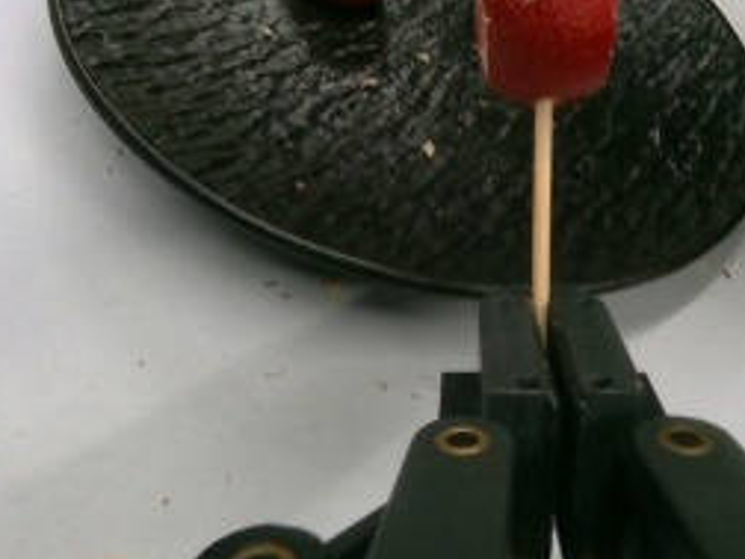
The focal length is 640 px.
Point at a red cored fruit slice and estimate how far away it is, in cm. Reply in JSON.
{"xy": [545, 28], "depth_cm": 8.4}
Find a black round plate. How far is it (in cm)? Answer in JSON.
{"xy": [314, 113], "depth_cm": 16.6}
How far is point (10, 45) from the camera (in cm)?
16.8
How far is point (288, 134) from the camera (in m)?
0.158
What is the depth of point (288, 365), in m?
0.140
